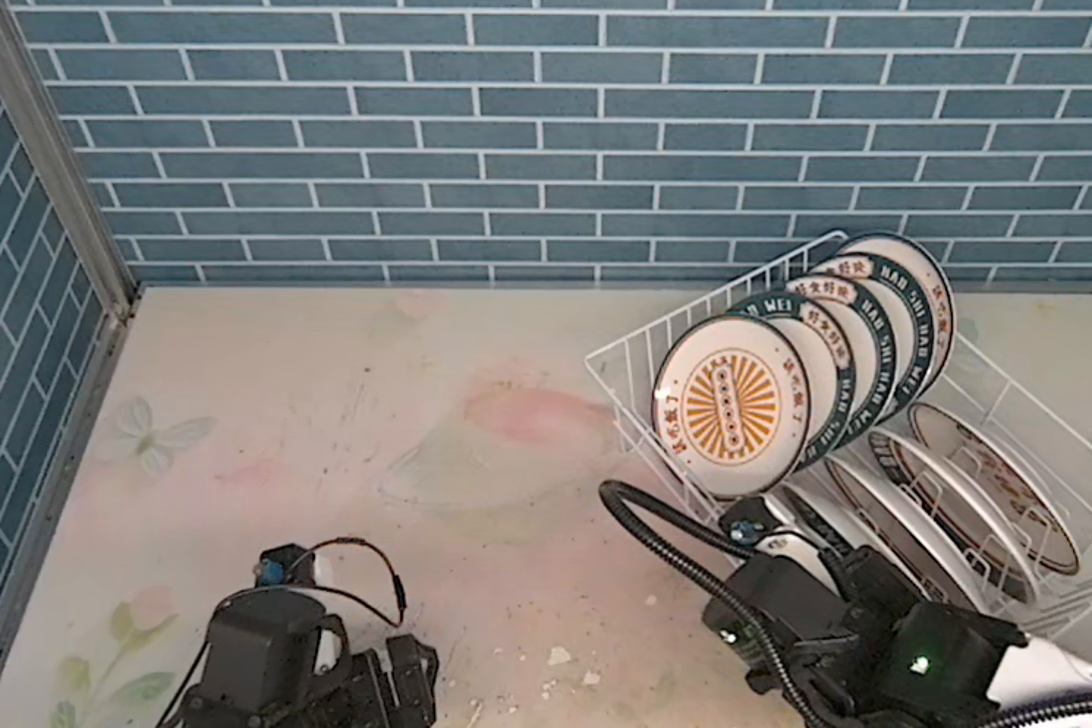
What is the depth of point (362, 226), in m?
1.210
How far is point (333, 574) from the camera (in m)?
0.766
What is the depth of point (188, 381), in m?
1.147
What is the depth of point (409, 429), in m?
1.104
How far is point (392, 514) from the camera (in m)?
1.046
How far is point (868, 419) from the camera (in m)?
1.025
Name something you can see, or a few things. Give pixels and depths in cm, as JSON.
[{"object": "red rim small plate", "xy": [943, 327], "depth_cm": 102.9}, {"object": "orange sunburst small plate", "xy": [733, 400], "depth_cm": 103.5}]
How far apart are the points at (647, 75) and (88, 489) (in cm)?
68.4
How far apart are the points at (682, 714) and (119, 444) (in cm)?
62.7
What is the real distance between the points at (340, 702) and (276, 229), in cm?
65.2
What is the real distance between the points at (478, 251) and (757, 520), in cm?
62.1
